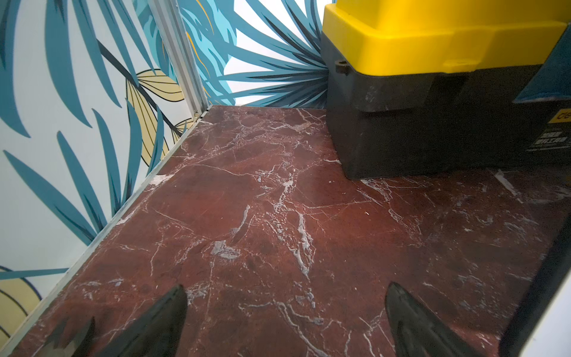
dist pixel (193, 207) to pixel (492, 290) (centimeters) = 30.8
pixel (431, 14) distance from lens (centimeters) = 14.1
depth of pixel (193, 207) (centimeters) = 24.8
